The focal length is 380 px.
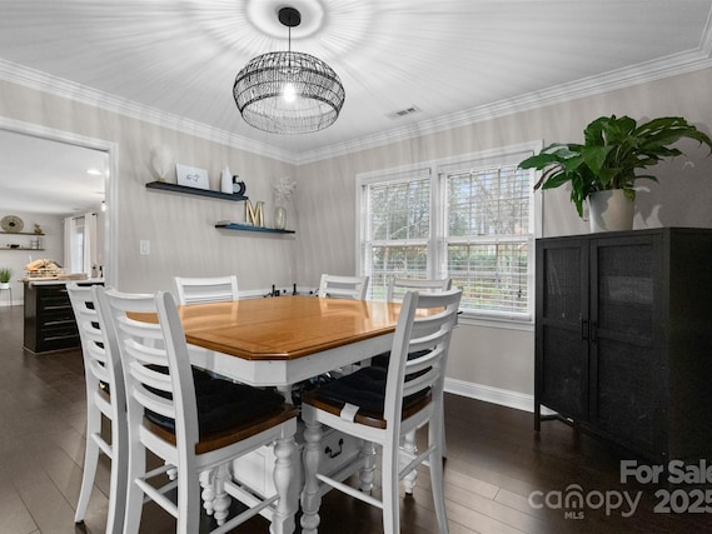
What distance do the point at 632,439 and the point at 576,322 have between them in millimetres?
662

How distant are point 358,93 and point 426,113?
694 mm

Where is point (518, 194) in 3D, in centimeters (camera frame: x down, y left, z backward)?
(-58, -131, -305)

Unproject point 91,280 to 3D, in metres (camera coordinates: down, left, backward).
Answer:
(0.19, 3.59, -5.05)

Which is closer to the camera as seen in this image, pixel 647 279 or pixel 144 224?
pixel 647 279

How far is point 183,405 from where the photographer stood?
3.71 feet

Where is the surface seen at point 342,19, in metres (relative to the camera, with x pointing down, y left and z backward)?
(-1.32, 0.07, -2.00)

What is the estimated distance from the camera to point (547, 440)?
2.43 m

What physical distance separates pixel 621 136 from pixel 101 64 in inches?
125

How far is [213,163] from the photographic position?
3662mm

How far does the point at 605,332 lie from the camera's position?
2144 millimetres

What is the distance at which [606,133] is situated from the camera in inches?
81.8

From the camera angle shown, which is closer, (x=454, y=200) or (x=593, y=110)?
(x=593, y=110)

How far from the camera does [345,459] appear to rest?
5.87 feet

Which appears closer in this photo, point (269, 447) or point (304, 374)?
point (304, 374)

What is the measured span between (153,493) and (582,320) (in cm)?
232

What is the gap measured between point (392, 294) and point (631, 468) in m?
1.67

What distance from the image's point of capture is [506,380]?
120 inches

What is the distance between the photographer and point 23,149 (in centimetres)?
429

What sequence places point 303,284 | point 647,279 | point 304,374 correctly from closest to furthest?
point 304,374, point 647,279, point 303,284

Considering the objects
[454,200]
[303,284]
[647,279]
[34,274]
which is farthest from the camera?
[34,274]

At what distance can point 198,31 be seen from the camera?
2.10 m

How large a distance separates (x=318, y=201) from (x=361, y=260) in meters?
0.90
